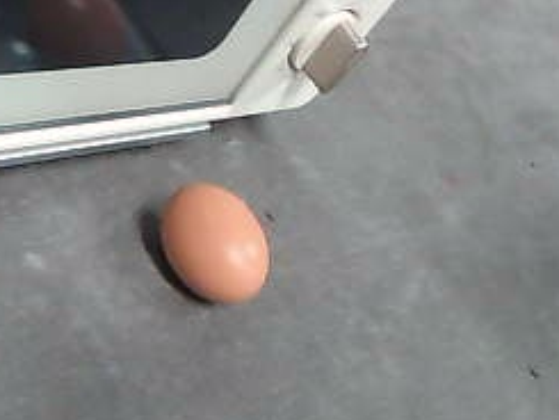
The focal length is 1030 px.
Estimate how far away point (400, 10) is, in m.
0.72
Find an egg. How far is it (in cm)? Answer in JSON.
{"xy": [213, 240], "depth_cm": 45.0}
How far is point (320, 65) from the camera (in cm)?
48.9
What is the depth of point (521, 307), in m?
0.58
